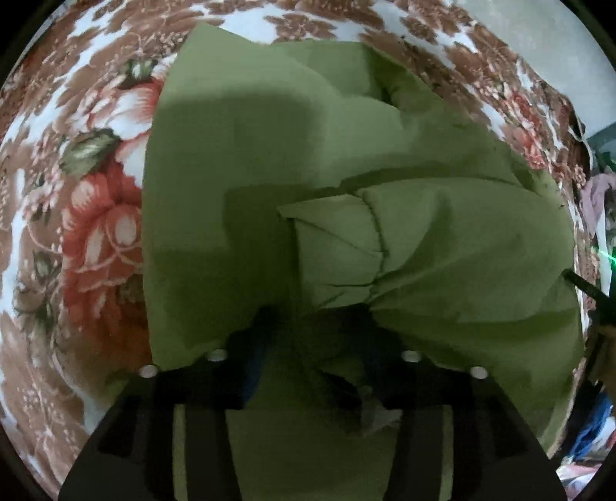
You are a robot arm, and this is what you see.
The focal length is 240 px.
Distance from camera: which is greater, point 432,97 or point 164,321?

Point 432,97 is deeper.

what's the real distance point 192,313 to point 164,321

Roughly 0.017 m in a straight line.

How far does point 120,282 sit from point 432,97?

Approximately 0.261 m.

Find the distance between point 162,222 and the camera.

Point 162,222 sits about 0.096 m away.

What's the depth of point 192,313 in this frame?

Roughly 0.101 m.

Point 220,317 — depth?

About 0.105 m.

